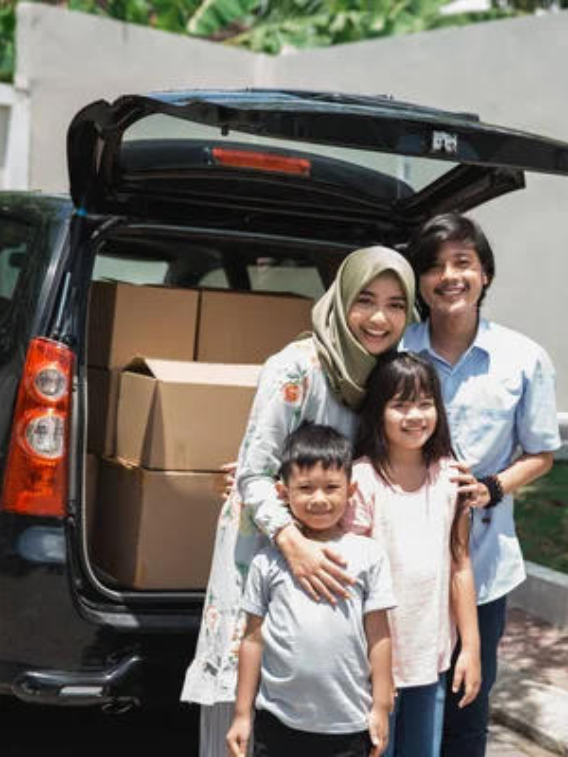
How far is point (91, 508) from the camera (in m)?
4.566
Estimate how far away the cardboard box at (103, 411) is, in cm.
460.9
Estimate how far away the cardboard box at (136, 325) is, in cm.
466.4
